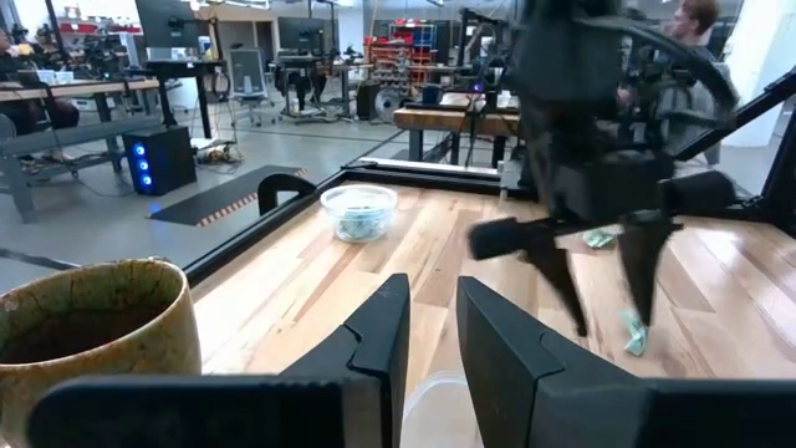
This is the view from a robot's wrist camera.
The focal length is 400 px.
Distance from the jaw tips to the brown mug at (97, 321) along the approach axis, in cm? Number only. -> 11.9
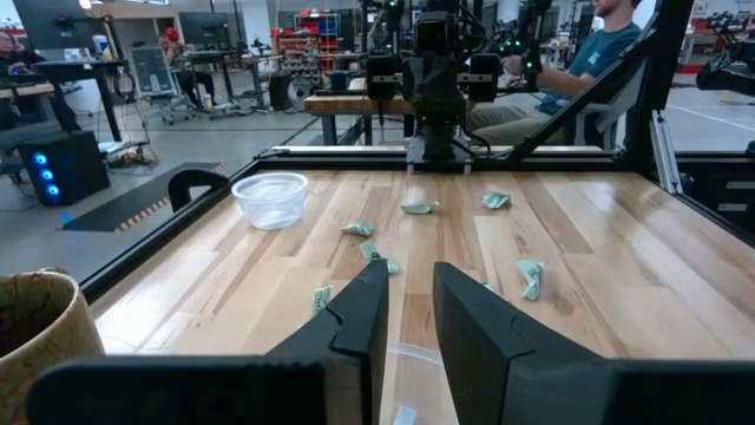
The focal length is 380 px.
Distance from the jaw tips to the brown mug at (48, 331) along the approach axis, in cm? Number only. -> 5.9
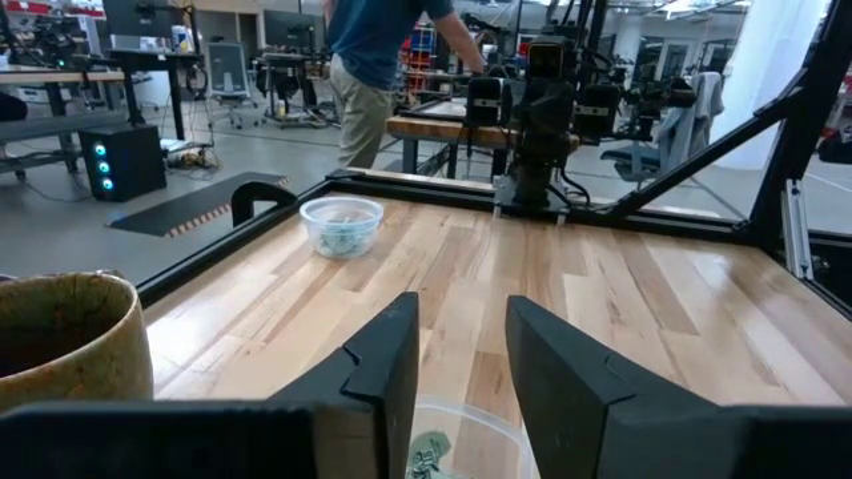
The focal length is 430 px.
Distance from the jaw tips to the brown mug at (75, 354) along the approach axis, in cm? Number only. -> 6.3
